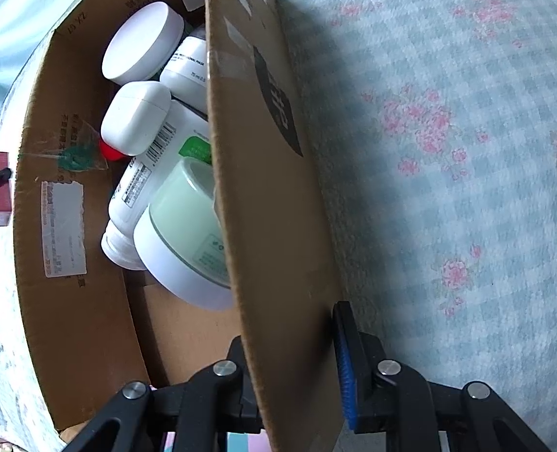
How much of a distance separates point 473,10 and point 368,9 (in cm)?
7.8

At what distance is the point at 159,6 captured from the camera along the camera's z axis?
0.559 feet

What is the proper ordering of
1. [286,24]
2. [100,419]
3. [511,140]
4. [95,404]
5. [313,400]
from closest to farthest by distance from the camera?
[100,419], [313,400], [511,140], [95,404], [286,24]

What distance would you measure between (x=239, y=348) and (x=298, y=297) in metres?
0.03

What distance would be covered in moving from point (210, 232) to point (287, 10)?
0.19m

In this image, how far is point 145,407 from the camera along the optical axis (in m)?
0.06

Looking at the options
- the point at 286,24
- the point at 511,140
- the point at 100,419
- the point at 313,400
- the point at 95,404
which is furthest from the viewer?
the point at 286,24

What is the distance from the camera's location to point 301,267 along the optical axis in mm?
112

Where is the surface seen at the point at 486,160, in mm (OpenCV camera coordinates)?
(116, -38, 134)

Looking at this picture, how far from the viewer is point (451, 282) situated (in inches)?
5.48

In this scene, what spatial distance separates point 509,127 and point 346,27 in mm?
128

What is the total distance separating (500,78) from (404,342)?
0.567ft

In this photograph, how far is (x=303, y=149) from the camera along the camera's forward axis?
155 millimetres

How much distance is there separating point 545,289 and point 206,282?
181mm

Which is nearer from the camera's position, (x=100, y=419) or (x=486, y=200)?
(x=100, y=419)

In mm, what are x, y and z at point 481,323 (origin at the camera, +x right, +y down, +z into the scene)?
(110, 54, 129)

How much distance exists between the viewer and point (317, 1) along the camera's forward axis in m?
0.18

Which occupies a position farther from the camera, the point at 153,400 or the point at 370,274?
the point at 370,274

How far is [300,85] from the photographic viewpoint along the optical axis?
0.601 feet

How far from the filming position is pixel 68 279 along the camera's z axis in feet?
0.56

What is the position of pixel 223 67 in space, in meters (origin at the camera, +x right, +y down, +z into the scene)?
(-0.019, -0.053, 0.088)

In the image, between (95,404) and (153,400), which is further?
(95,404)

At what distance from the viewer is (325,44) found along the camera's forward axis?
0.18m
